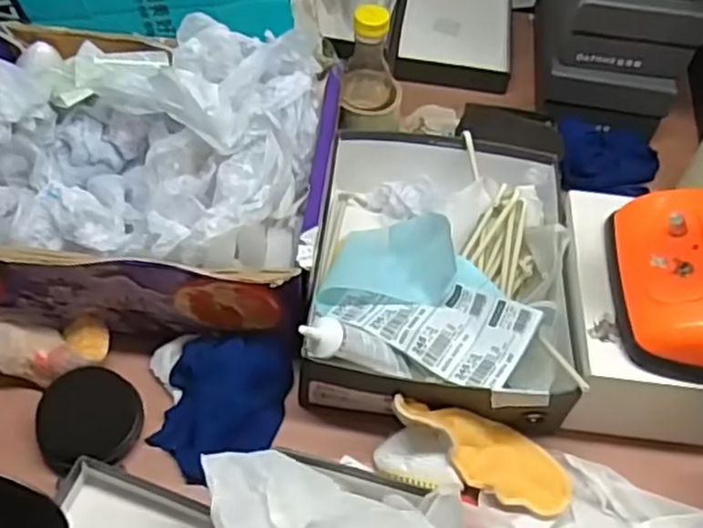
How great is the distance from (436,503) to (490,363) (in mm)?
161

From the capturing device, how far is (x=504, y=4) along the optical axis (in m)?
1.135

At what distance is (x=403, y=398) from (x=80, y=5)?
1.835 feet

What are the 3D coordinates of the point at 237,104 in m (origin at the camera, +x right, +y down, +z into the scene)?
(-0.110, -0.153, 0.694)

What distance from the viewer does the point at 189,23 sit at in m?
0.709

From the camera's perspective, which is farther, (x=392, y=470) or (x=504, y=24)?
(x=504, y=24)

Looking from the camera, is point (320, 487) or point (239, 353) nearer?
point (320, 487)

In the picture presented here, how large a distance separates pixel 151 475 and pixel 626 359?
0.438 m

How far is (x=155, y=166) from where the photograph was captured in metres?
0.707

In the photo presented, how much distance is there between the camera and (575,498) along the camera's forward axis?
64.9cm

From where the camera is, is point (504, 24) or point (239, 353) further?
point (504, 24)

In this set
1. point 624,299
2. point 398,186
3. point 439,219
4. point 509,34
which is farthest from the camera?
point 509,34

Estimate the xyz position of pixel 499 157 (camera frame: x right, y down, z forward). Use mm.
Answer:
(172, -124, 842)

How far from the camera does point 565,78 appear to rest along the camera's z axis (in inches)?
35.65

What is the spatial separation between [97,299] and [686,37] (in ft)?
2.408

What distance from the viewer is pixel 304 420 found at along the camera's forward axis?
0.710m

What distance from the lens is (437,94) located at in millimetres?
998

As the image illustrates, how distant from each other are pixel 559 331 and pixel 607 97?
351mm

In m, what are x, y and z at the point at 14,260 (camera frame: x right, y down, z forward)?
(-0.301, -0.003, 0.647)

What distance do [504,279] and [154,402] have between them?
1.228 feet

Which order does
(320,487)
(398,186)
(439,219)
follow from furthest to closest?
(398,186) → (439,219) → (320,487)

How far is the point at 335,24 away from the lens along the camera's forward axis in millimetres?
1055

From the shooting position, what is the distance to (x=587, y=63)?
3.000ft
